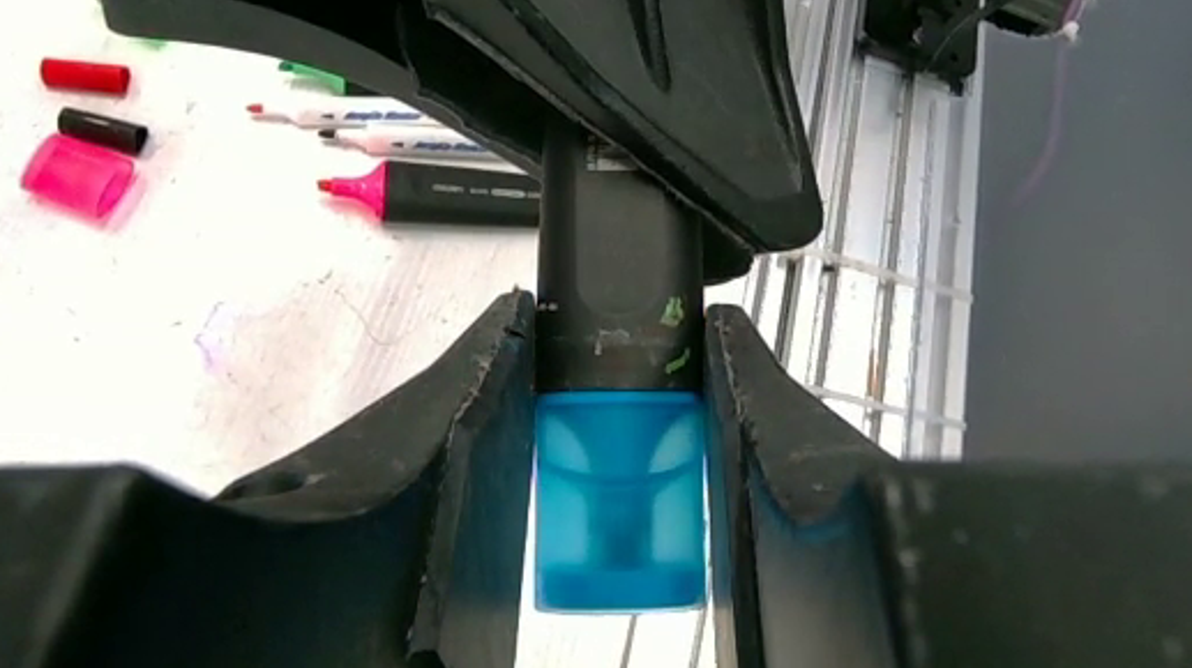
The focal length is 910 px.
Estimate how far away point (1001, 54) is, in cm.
52.5
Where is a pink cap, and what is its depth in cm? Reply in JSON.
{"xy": [77, 178], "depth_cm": 35.0}
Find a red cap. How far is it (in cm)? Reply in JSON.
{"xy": [84, 77], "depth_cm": 36.9}
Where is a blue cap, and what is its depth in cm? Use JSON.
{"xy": [619, 507], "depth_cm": 13.1}
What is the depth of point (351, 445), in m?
0.09
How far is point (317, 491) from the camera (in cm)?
7.1
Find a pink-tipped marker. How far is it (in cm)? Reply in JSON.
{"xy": [457, 194], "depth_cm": 38.4}
